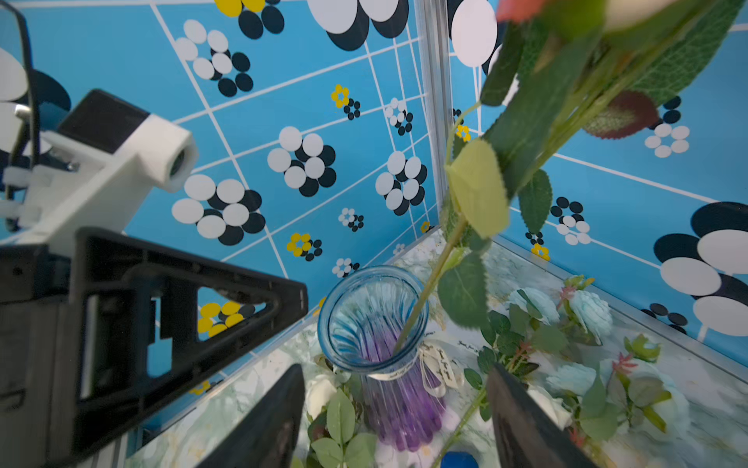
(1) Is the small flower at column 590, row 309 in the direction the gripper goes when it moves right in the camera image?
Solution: yes
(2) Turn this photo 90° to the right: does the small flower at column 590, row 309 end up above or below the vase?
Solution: below
